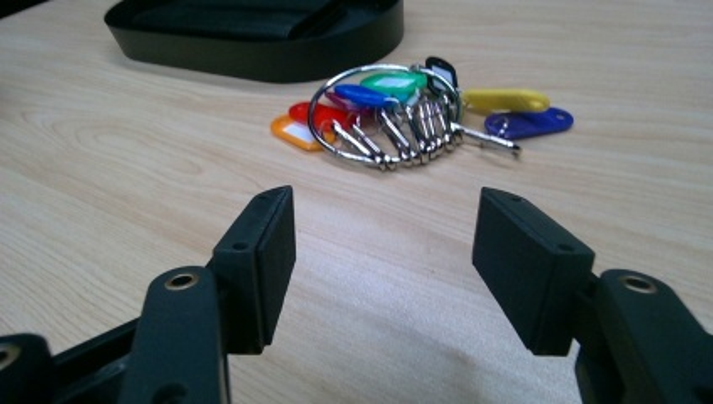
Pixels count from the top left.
What depth does the camera see the point at (59, 105) at?
Answer: 28.4 cm.
Going by depth from the camera, is the point at (468, 219) the nearer one relative to the point at (639, 66)? Return a boolean.
Answer: True
From the point at (387, 318), how far is the point at (392, 308)?
Answer: 0.4 cm.
Compare the depth of the point at (353, 113) and the point at (387, 318). Which is farther?
Answer: The point at (353, 113).
i need the depth for the point at (451, 315)
Answer: 13.0 cm.
Estimate the distance between the camera and the point at (392, 308).
Answer: 13.5 cm.
